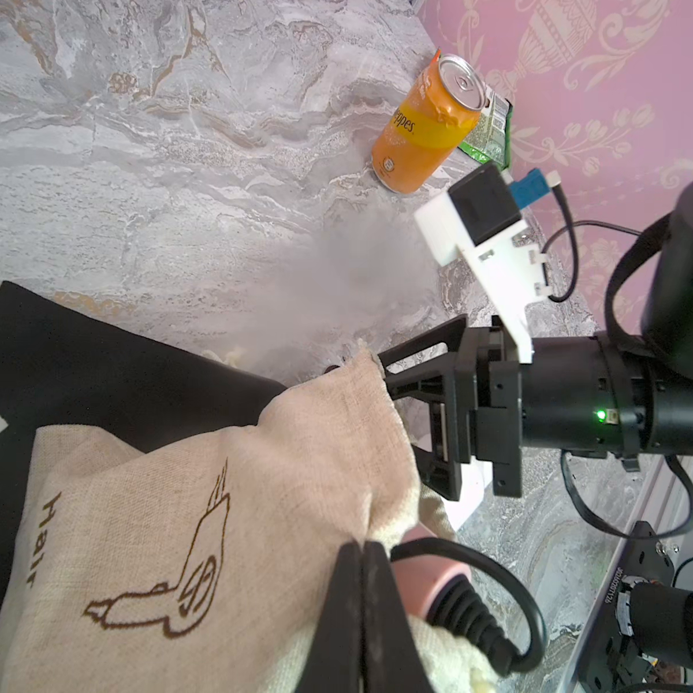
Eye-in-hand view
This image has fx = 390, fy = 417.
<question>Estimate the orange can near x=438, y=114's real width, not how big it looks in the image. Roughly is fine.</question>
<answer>6 centimeters</answer>
